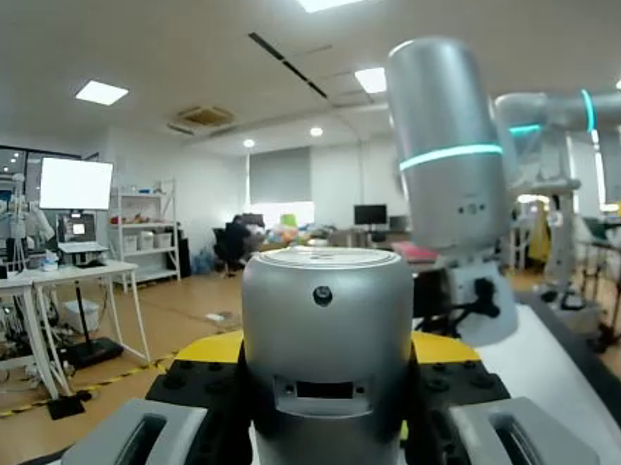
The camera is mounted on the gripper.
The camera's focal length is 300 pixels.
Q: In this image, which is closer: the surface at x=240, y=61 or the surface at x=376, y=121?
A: the surface at x=240, y=61
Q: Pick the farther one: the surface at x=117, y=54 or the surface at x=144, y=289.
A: the surface at x=144, y=289
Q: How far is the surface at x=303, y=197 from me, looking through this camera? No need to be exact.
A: ~5.9 metres
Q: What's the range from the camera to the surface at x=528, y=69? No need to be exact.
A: ~2.4 metres
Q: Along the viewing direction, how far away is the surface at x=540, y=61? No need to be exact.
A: ~2.1 metres
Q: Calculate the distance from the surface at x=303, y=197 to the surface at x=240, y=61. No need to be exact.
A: ~3.5 metres
